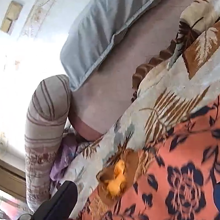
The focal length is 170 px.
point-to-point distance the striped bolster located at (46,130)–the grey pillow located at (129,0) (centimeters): 45.0
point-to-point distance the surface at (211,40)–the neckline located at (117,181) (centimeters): 35.8
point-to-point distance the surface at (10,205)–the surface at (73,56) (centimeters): 118.5
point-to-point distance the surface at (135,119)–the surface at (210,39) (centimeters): 25.9
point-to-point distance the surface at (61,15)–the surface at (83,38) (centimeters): 40.0
